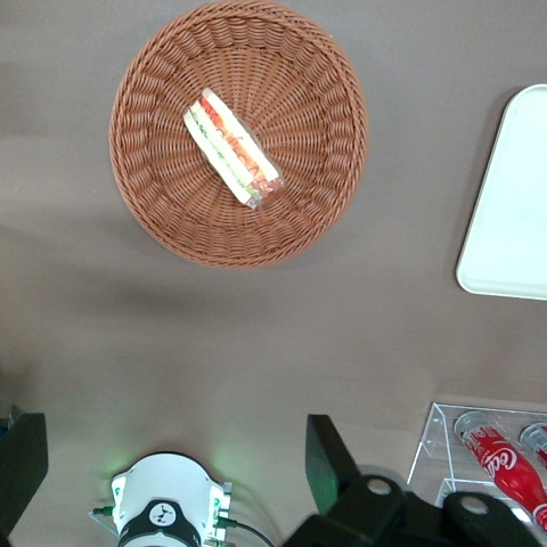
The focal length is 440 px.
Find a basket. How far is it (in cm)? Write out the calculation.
Location: (271, 63)
Endpoints: (111, 140), (366, 129)
Apparent span = sqrt((366 - 111)^2 + (140 - 129)^2) = 255 px
True span ≈ 28.8 cm
Depth = focal length * true span / apparent span = 440 * 28.8 / 255 = 49.7 cm
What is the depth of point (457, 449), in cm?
70.8
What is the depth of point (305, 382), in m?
0.676
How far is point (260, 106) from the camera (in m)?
0.520
